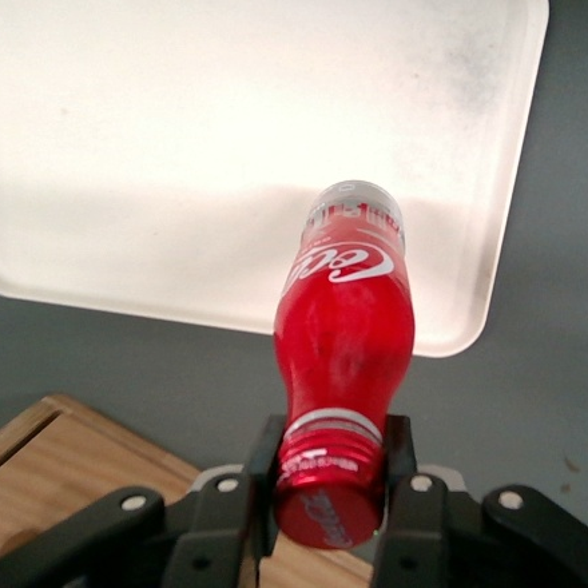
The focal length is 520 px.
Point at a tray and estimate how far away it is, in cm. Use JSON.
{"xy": [159, 103], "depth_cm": 34.6}
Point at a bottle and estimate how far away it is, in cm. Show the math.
Location: (344, 326)
Edges: (278, 364), (408, 364)
Span in the image = 408 − 278 = 130 px
True span ≈ 3.9 cm
Depth = focal length × true span ÷ span in the image = 520 × 3.9 ÷ 130 = 15.6 cm
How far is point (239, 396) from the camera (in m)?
0.406
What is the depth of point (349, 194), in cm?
23.2
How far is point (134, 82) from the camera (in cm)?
34.2
